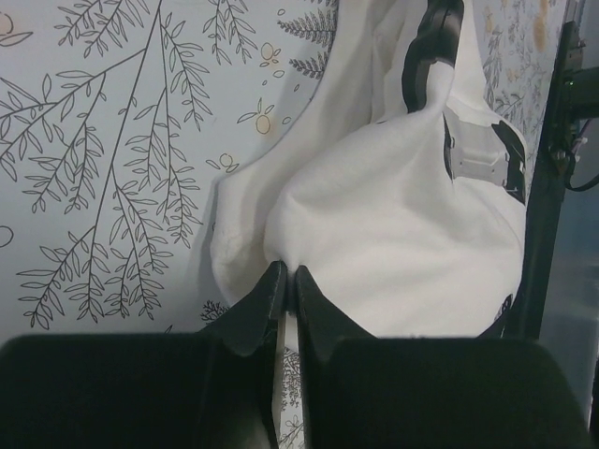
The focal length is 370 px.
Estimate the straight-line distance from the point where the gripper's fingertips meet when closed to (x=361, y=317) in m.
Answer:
0.059

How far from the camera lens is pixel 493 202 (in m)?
0.244

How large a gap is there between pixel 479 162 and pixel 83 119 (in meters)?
0.233

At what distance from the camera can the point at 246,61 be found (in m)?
0.161

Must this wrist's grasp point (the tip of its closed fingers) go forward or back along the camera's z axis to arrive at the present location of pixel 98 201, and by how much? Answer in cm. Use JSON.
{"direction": "back", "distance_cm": 2.4}

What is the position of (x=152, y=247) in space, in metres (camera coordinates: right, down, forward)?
(-0.053, 0.007, 0.138)

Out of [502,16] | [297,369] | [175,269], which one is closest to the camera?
[175,269]

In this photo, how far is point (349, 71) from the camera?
0.655 feet

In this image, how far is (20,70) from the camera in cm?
10.9

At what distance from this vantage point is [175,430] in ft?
0.106

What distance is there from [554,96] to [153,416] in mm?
567

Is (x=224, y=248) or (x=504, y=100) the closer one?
(x=224, y=248)

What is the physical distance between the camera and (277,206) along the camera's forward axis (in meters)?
0.155

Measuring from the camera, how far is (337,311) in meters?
0.094

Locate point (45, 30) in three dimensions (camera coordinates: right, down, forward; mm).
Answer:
(-77, -62, 113)

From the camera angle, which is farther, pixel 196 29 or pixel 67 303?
pixel 196 29

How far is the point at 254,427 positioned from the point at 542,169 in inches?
19.55

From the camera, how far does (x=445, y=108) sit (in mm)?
225

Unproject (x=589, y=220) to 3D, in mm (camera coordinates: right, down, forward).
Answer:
(516, -13, 629)

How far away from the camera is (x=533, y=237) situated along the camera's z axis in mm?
431

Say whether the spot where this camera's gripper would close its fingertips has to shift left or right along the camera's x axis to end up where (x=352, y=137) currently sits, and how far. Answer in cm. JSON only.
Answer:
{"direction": "right", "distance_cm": 2.8}

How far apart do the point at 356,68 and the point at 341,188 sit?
0.268 feet

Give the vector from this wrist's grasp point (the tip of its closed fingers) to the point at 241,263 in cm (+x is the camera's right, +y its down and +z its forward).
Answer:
(-2.0, -0.3, 0.9)

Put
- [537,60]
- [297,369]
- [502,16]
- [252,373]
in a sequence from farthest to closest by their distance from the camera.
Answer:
[537,60], [502,16], [297,369], [252,373]

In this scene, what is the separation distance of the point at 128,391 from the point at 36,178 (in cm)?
11.0

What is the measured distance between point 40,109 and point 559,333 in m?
0.662

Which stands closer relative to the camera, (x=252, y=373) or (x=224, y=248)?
(x=252, y=373)
